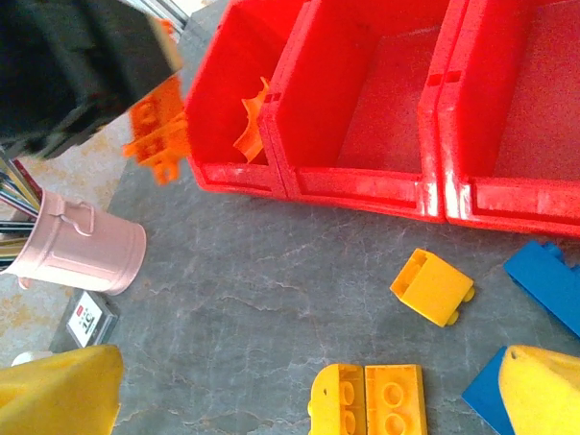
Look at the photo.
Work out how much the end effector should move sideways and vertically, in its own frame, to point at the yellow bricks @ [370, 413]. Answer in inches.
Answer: 1.3 to the right and 4.6 down
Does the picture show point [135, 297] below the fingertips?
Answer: no
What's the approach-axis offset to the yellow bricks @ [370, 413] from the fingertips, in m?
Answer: 0.075
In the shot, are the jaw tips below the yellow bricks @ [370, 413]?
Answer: no
